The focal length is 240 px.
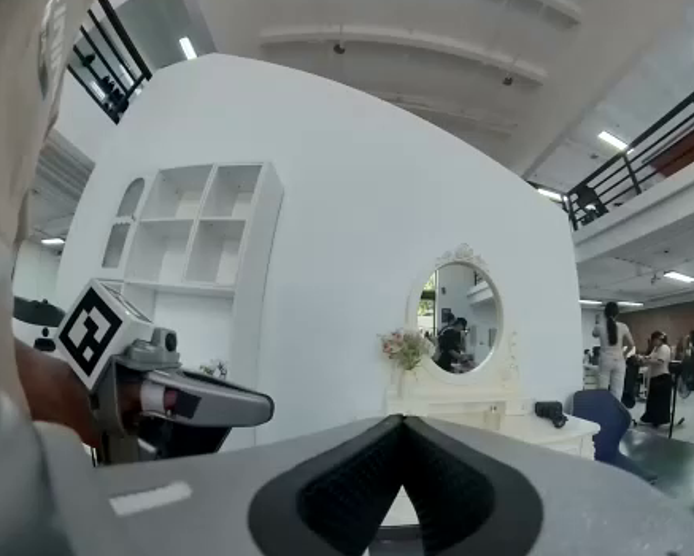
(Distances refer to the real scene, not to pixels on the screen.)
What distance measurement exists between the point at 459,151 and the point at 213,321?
5.560 feet

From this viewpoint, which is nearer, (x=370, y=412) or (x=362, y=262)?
(x=370, y=412)

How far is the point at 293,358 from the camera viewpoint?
1.131m

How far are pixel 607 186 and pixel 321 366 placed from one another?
4.264 m

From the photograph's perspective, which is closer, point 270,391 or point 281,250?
point 270,391

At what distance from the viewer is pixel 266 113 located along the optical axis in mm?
1582

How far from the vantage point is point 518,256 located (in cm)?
113.4

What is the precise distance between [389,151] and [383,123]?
27.6 centimetres

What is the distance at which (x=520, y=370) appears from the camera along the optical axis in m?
0.962

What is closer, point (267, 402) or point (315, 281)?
point (267, 402)

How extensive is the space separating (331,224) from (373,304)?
48.5 centimetres

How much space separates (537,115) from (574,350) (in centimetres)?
483.8

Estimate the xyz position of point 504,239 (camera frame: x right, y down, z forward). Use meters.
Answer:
(0.872, -0.242, 1.165)

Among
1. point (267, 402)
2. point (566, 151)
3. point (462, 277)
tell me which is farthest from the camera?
point (566, 151)

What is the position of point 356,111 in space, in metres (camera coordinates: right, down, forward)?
(0.021, -1.148, 1.529)

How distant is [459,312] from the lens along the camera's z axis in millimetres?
1121

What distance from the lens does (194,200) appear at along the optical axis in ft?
4.300

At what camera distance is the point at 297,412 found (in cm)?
105.2

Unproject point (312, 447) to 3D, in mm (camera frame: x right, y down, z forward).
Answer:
(-14, 56, 71)

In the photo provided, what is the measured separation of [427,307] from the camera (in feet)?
3.735

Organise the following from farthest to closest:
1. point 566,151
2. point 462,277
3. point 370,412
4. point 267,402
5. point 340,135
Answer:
point 566,151, point 340,135, point 462,277, point 370,412, point 267,402

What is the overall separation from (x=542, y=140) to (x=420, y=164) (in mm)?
4258

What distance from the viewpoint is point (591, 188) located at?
2.381 m
